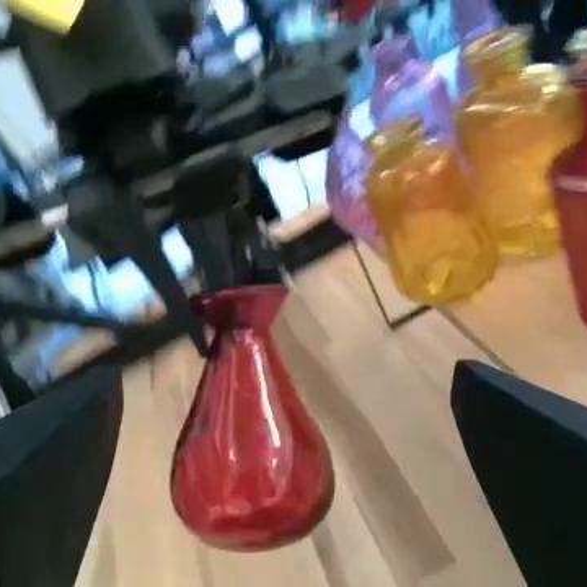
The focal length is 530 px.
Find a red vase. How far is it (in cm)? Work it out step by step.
Location: (251, 475)
Endpoints: (252, 287), (252, 550)
Span in pixels = 550 - 287 = 263 px
True span ≈ 10.1 cm
Depth = focal length · true span / span in pixels = 530 · 10.1 / 263 = 20.4 cm
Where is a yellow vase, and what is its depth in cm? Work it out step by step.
Location: (441, 251)
Endpoints: (388, 128), (458, 298)
Span in pixels = √((458 - 388)² + (298 - 128)²) = 184 px
True span ≈ 11.0 cm
Depth = focal length · true span / span in pixels = 530 · 11.0 / 184 = 31.7 cm
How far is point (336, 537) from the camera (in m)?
0.409
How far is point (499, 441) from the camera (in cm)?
9.0
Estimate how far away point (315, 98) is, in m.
0.233
